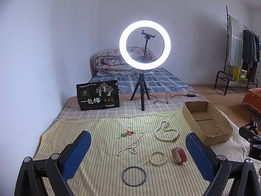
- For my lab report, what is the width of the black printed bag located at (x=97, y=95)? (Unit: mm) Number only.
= 148
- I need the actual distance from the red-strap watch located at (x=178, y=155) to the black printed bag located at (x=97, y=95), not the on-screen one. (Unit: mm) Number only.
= 494
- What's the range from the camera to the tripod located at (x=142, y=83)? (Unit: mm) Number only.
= 624
